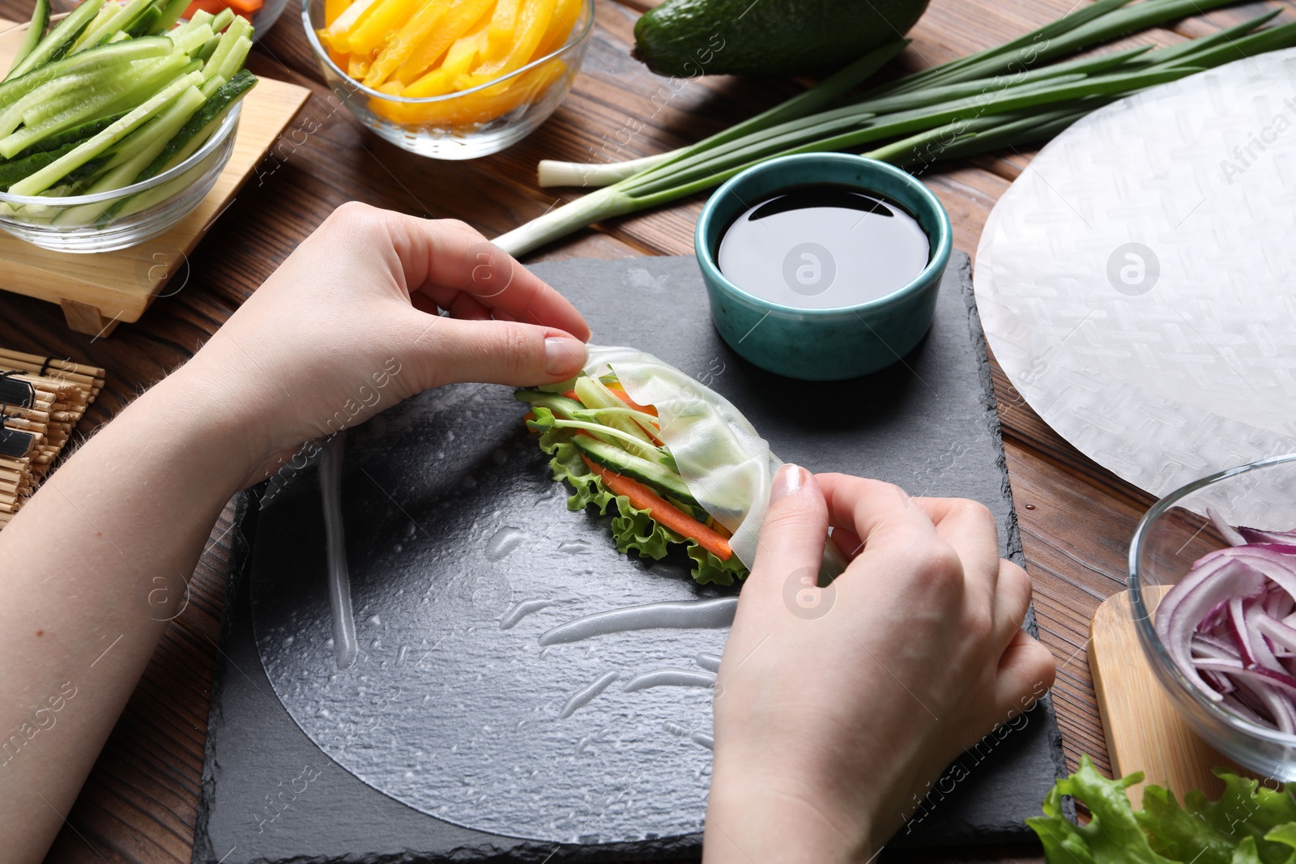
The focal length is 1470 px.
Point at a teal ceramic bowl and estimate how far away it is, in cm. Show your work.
Pixel: (823, 326)
Opposite edges: (699, 265), (940, 285)
Span in the image = √((940 − 699)² + (285 − 265)²) = 242 px
True span ≈ 7.5 cm
Depth = focal length × true span / span in the image = 1470 × 7.5 / 242 = 45.6 cm
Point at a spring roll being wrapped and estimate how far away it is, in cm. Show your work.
Pixel: (660, 461)
Opposite edges: (546, 386), (823, 583)
Span in the image = √((823 − 546)² + (583 − 386)²) = 340 px
True span ≈ 10.1 cm
Depth = focal length × true span / span in the image = 1470 × 10.1 / 340 = 43.7 cm
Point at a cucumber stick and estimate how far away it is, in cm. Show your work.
Pixel: (101, 140)
Opposite edges: (14, 194), (201, 73)
Span in the image = √((201 − 14)² + (194 − 73)²) = 223 px
True span ≈ 7.0 cm
Depth = focal length × true span / span in the image = 1470 × 7.0 / 223 = 46.1 cm
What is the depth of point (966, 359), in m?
0.473
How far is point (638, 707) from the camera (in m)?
0.403
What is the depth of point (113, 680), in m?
0.399
